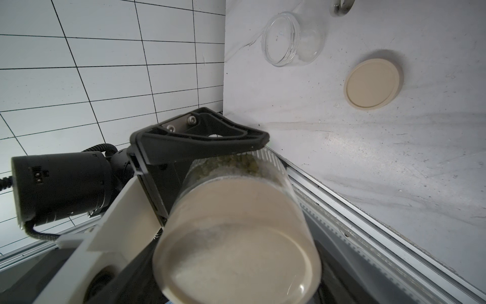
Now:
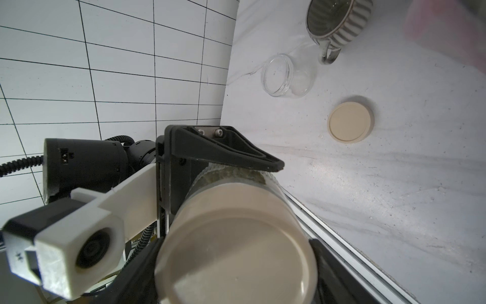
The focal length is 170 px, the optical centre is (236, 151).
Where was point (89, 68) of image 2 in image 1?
[75, 66]
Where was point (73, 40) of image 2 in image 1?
[52, 36]
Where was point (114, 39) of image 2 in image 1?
[95, 28]
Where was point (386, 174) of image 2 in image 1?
[419, 140]
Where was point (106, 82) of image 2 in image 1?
[97, 79]
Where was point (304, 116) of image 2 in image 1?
[316, 84]
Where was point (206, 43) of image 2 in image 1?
[197, 17]
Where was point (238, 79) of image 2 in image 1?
[237, 54]
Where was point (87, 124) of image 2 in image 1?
[86, 126]
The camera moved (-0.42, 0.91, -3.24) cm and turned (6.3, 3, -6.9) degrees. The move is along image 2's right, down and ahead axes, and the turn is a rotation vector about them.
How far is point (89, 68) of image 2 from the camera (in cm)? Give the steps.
In image 1: (75, 66)
Lens distortion: small, but non-square pixels can throw off triangulation
Estimated depth ≈ 47.3 cm
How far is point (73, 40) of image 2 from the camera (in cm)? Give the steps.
In image 1: (52, 36)
Lens distortion: small, but non-square pixels can throw off triangulation
Estimated depth ≈ 43.4 cm
